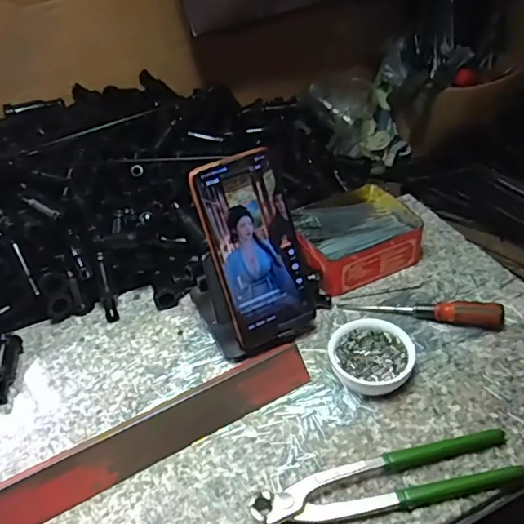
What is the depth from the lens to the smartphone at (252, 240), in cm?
48.3
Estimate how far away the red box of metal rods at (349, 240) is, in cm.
60.3
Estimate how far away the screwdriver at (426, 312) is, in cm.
52.7
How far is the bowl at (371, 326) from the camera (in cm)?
48.3
